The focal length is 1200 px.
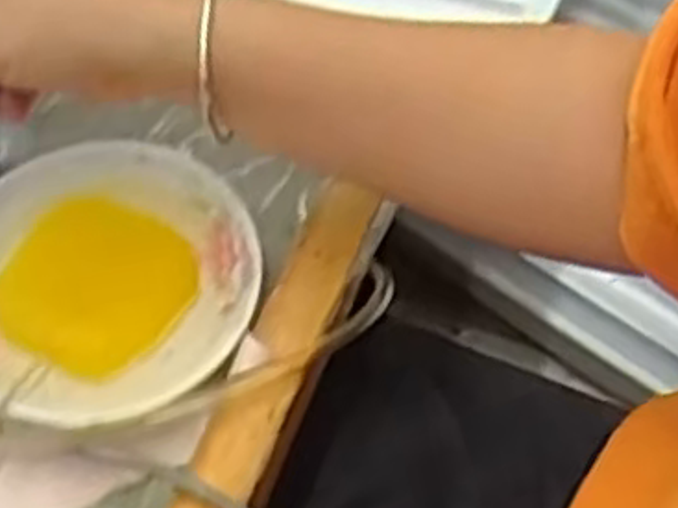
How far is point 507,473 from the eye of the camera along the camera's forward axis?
0.546 meters

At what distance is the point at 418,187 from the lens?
48.5 centimetres

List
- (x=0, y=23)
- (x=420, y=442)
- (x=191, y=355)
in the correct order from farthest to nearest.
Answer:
(x=420, y=442) → (x=191, y=355) → (x=0, y=23)

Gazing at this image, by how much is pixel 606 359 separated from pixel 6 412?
0.527 m

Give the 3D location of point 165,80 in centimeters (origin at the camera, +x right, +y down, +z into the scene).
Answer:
(-6.8, -6.8, 47.9)

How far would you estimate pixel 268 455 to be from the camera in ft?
1.606

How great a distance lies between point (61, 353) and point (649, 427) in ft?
0.826

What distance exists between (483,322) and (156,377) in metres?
0.473

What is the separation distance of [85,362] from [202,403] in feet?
0.197

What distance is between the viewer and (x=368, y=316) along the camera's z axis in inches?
20.65

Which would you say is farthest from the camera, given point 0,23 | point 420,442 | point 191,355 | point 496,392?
point 496,392

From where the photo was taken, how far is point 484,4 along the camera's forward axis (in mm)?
555

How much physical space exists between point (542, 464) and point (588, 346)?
36.1 centimetres

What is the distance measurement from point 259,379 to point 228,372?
1.4cm

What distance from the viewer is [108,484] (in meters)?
0.498

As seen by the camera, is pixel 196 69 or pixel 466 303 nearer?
pixel 196 69

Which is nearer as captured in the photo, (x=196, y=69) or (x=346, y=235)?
(x=196, y=69)

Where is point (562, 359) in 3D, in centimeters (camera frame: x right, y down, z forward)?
(17.1, 8.1, 91.0)

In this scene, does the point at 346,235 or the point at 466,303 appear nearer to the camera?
the point at 346,235

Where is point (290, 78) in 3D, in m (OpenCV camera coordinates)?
(-0.018, -0.068, 0.466)

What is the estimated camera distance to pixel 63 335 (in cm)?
50.9

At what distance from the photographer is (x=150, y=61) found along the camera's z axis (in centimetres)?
47.2

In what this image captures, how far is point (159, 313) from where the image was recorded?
52.1cm
